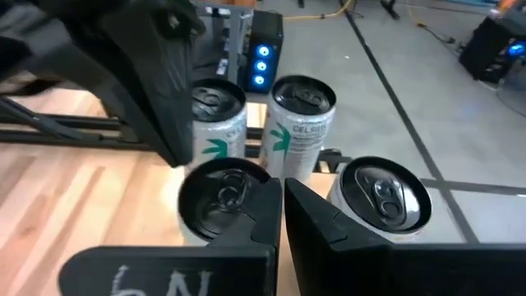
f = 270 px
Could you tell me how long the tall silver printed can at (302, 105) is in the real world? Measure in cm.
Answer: Measured end to end, the tall silver printed can at (302, 105) is approximately 9.3cm.
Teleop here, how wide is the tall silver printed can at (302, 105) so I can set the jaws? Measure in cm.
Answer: Measured across, the tall silver printed can at (302, 105) comes to 5.1cm.
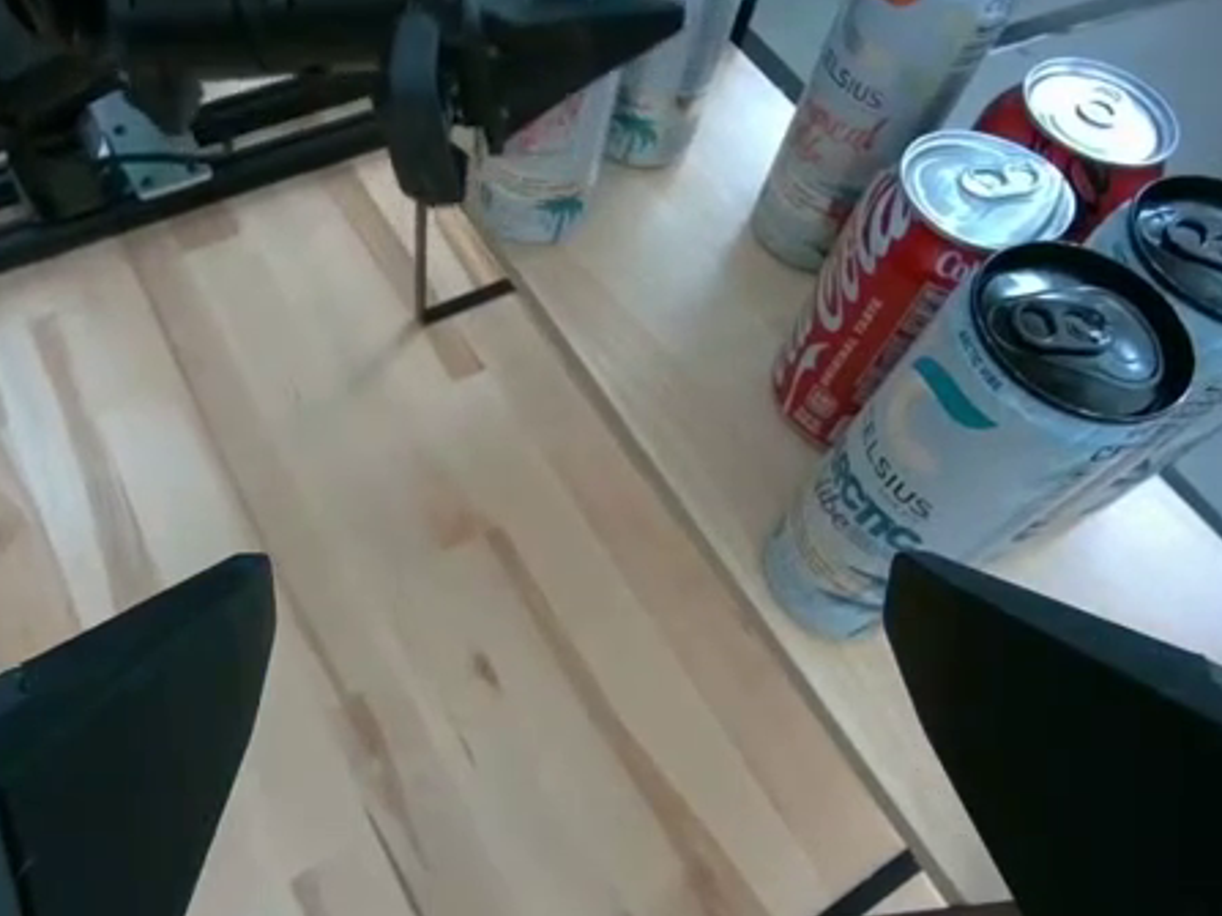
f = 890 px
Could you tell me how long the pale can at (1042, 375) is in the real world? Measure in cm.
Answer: Measured end to end, the pale can at (1042, 375) is approximately 15.6cm.
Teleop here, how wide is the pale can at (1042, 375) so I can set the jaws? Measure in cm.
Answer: Measured across, the pale can at (1042, 375) comes to 5.2cm.
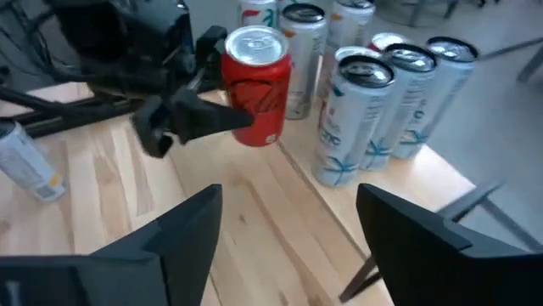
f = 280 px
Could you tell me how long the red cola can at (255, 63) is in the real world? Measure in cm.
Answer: Measured end to end, the red cola can at (255, 63) is approximately 12.5cm.
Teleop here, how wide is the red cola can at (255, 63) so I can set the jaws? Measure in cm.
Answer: Measured across, the red cola can at (255, 63) comes to 5.9cm.
